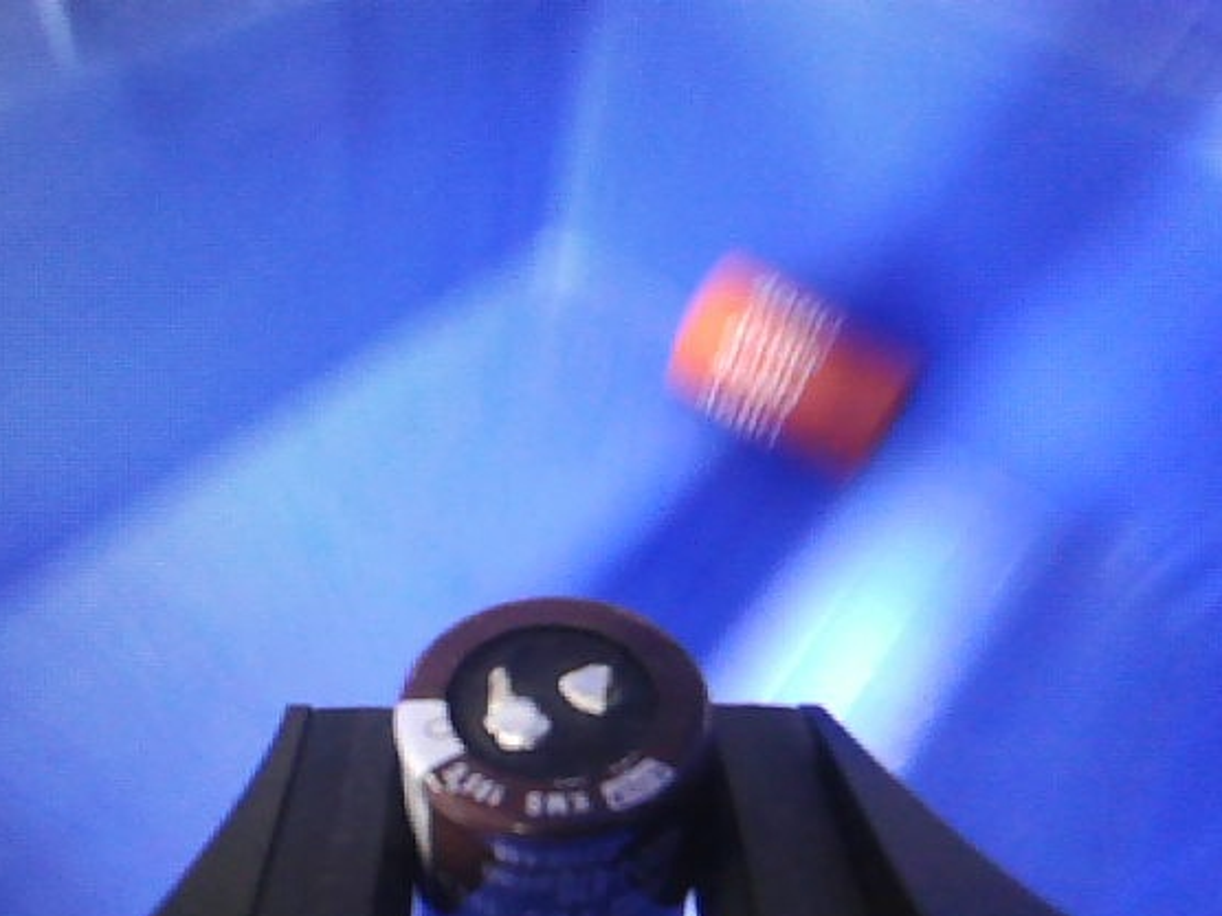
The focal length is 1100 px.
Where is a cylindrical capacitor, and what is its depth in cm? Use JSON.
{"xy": [550, 719], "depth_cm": 9.9}
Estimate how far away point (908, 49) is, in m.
0.353
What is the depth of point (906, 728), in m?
0.313
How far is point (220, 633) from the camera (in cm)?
30.8
